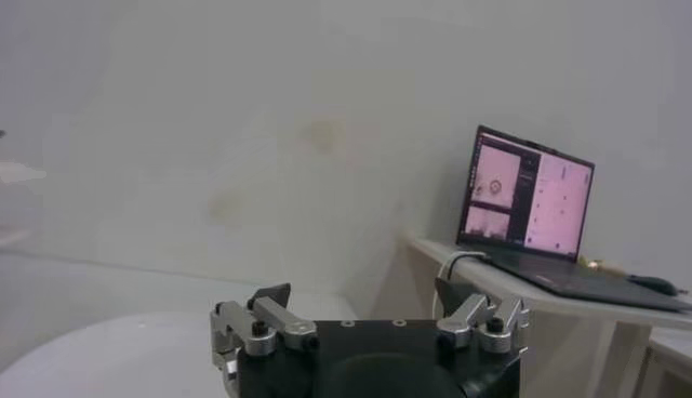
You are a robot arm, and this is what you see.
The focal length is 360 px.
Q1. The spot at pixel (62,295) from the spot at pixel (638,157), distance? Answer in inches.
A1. 56.7 in

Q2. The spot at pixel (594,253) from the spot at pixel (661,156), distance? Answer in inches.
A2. 15.2 in

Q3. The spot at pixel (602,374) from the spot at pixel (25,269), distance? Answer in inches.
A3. 49.9 in

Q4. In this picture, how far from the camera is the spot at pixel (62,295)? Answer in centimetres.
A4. 50.4 cm

